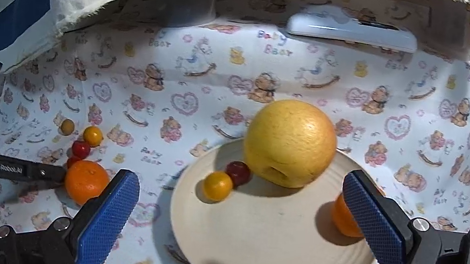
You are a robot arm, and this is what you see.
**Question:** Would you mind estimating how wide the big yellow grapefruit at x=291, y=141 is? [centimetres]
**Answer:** 8.2cm.

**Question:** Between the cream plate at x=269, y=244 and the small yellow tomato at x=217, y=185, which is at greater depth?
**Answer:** The small yellow tomato.

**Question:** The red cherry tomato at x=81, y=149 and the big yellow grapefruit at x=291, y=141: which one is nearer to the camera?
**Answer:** The big yellow grapefruit.

